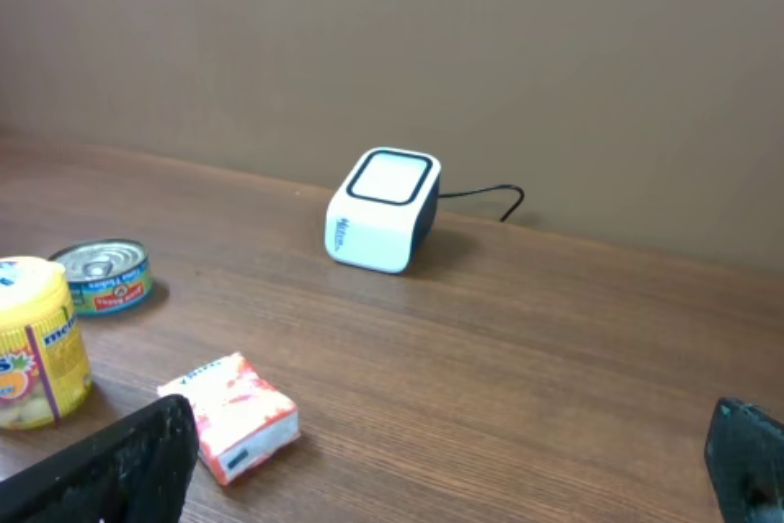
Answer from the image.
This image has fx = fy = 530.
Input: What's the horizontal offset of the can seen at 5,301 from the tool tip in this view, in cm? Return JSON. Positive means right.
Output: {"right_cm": -24.8}
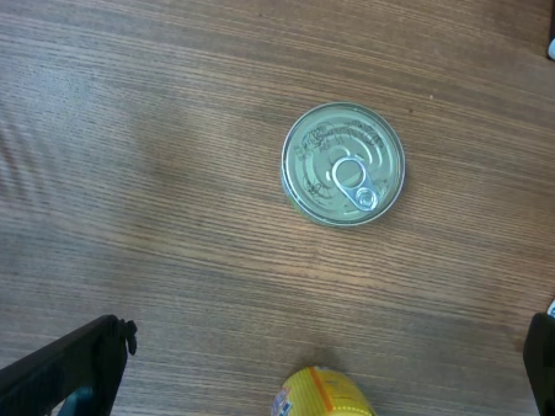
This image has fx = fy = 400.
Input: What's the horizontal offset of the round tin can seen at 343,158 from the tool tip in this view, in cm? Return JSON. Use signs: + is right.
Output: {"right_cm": 1.1}
